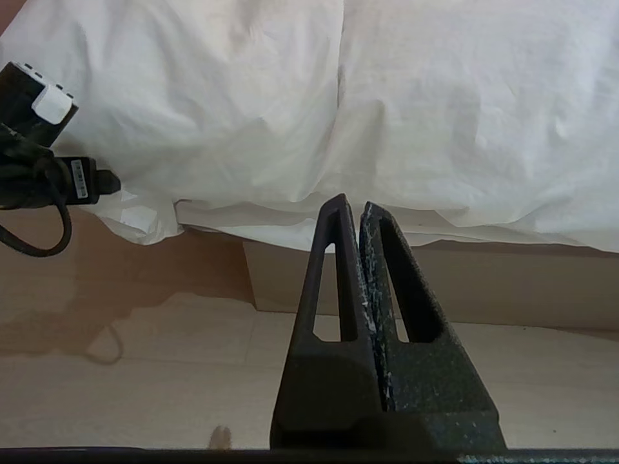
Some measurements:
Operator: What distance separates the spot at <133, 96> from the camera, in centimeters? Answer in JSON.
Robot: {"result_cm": 44.5}
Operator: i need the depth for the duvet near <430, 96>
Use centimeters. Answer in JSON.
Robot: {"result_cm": 43.3}
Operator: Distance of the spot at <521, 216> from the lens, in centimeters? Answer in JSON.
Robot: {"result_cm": 47.6}
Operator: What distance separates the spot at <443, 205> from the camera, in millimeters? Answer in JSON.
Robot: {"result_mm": 479}
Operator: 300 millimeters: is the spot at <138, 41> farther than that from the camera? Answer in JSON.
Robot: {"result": true}
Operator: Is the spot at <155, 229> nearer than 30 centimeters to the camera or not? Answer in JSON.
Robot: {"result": false}
